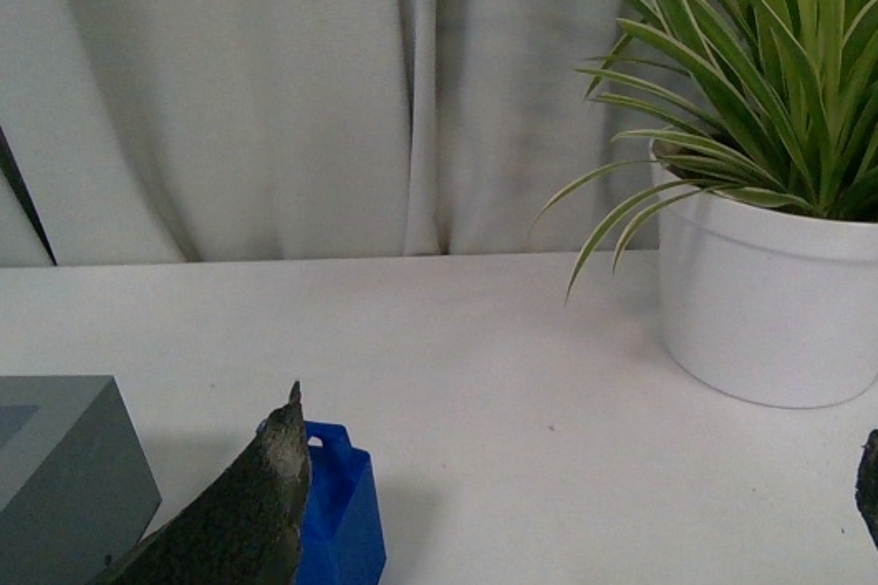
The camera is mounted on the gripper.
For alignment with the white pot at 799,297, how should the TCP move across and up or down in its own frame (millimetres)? Go 139 millimetres right and 103 millimetres down.
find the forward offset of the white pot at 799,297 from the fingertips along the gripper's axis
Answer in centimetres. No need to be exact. 22 centimetres or so.
